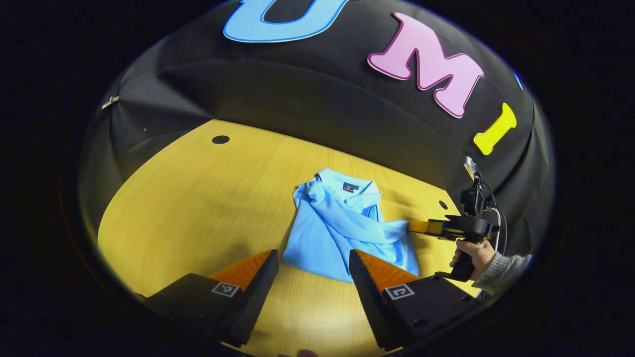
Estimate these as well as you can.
How far does the point at (293, 291) lie from the point of view of this shot? Round it. -> Depth: 17 centimeters.
Find the depth of the point at (309, 95). Round it. -> Roughly 37 centimeters.
Is it the point at (421, 166) or the point at (356, 93) that's farther from the camera? -> The point at (421, 166) is the more distant one.
